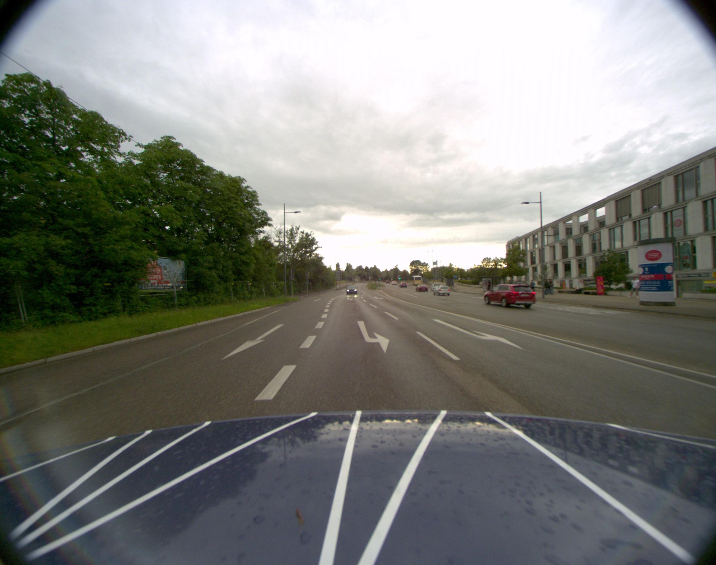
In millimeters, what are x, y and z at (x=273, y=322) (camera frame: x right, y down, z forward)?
(-4113, 1779, 12037)

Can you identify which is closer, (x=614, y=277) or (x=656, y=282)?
(x=656, y=282)

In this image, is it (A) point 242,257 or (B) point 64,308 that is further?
(A) point 242,257

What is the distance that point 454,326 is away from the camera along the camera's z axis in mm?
9513

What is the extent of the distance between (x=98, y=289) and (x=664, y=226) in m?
53.8

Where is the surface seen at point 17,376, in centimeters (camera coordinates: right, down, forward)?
(-722, 193, 532)

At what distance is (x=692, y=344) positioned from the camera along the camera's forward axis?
280 inches

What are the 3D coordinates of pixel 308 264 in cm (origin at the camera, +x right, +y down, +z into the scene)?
(-942, -393, 4663)

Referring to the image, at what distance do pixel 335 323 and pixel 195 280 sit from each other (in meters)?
13.8

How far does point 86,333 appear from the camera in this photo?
743cm

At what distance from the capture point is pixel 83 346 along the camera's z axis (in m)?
6.82

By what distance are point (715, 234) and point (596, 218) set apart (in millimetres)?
17761

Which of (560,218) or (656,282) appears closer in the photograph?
(656,282)

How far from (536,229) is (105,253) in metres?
75.9

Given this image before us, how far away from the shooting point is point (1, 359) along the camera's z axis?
5.45m

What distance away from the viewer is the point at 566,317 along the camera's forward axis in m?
12.9

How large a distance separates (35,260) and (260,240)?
84.5ft

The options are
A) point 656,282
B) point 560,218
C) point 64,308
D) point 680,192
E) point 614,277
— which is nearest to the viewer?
point 64,308

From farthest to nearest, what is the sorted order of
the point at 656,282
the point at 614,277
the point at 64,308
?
the point at 614,277, the point at 656,282, the point at 64,308

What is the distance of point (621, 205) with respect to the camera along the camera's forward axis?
37239 mm

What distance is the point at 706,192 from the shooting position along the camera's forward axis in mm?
26364

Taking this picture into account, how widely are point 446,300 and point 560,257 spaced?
1749 inches

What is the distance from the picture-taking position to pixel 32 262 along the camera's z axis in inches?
362
